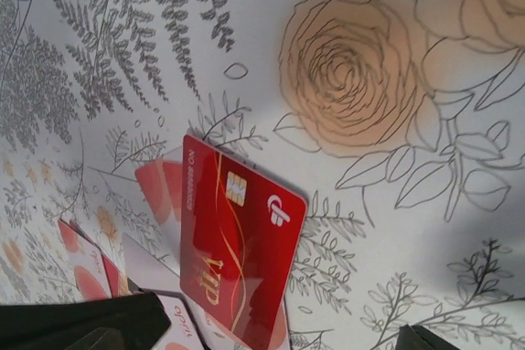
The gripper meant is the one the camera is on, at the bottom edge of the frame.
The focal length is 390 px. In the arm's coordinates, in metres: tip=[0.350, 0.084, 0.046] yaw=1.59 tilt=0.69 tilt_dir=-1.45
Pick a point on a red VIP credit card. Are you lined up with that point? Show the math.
Red VIP credit card: at (241, 213)
Spot straight below the gripper: (345, 269)
Gap right in the picture ~ -0.040 m
Gap up in the picture ~ 0.007 m
Picture right, in the arm's axes = (cos(yaw), sin(yaw)) = (cos(1.59), sin(1.59)) = (-0.019, 1.000)
Picture up, in the arm's axes = (-sin(yaw), cos(yaw)) = (-1.000, -0.019)
Move = gap right * picture right + gap up * picture up = -0.040 * (-0.019, 1.000) + 0.007 * (-1.000, -0.019) = (-0.006, -0.040) m
Target = tip + move = (0.350, 0.084) + (-0.006, -0.040) = (0.344, 0.044) m
Length of the move = sqrt((-0.006)**2 + (-0.040)**2) = 0.040 m
Lined up (within 0.02 m)? 0.040 >= 0.02, so no
